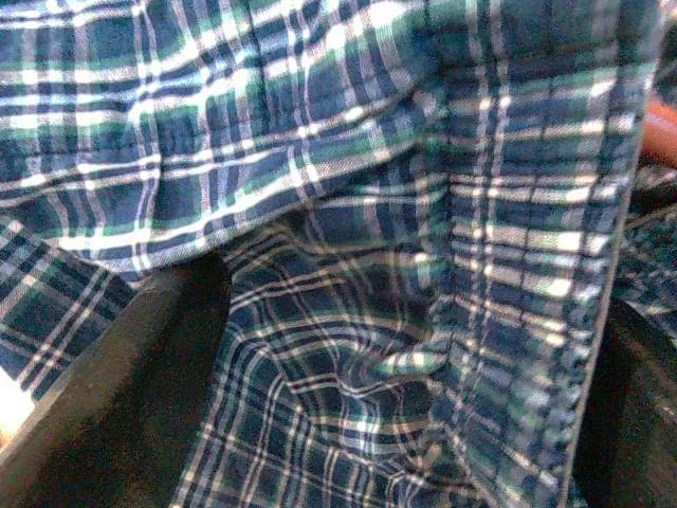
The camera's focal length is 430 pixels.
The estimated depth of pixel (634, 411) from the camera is 62 mm.
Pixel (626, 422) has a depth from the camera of 66 mm.
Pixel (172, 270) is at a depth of 78 mm.
